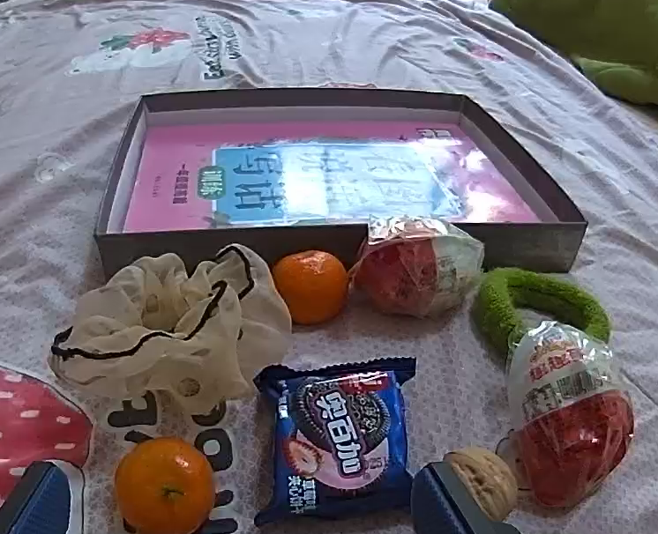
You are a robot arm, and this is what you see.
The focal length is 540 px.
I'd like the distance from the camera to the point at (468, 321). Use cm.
about 28.1 cm
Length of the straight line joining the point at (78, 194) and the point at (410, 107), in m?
about 0.305 m
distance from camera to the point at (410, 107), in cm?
about 49.6 cm
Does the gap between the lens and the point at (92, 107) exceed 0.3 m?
yes
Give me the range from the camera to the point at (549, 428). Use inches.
about 7.9 in
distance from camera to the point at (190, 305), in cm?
about 24.2 cm
